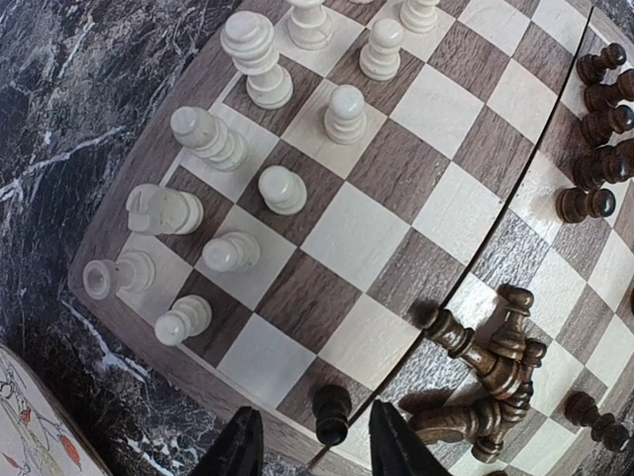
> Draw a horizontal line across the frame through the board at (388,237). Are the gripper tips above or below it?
Below.
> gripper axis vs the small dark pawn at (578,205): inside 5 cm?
No.
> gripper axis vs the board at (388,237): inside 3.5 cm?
No.
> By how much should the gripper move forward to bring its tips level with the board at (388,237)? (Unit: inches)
Approx. 2.0 in.
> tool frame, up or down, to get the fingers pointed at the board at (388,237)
Up.
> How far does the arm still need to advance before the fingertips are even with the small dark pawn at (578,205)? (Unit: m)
Approx. 0.041 m.
